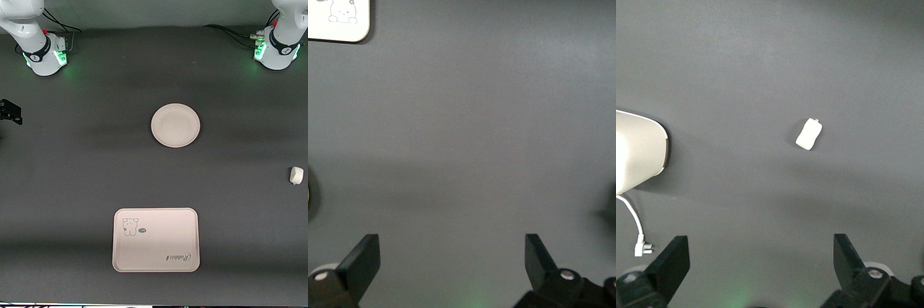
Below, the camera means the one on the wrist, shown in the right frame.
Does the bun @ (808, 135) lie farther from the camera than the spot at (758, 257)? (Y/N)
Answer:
N
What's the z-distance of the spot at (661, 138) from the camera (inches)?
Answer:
22 inches
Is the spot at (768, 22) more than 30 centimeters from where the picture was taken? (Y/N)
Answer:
Y
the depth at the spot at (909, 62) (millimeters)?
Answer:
492 millimeters
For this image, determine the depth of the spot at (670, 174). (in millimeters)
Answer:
601 millimeters
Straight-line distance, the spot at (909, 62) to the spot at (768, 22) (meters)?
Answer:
0.30 meters
